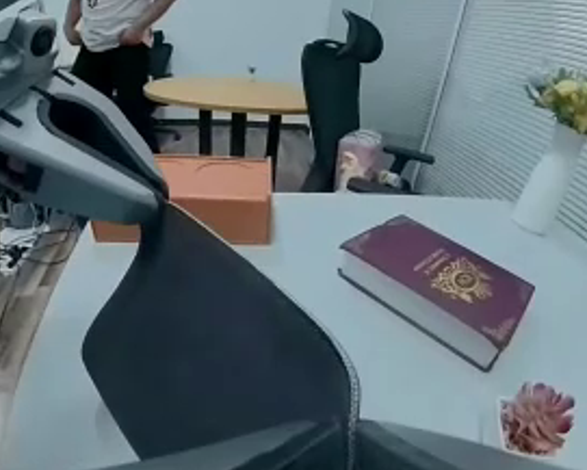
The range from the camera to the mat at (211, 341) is 156 millimeters.
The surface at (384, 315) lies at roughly 357 millimeters from the camera.
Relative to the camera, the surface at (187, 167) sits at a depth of 491 millimeters.
